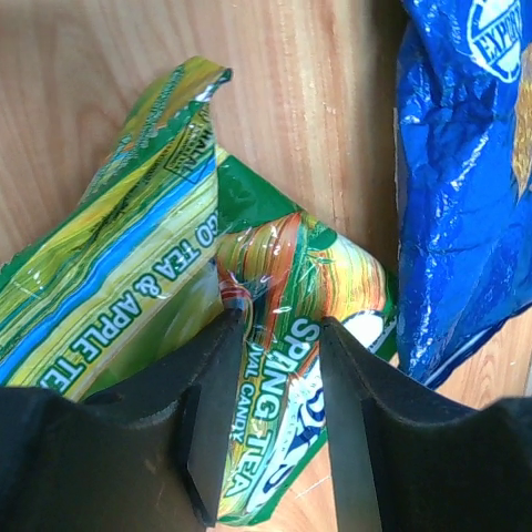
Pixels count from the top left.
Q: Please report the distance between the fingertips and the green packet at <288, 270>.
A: 0.022 m
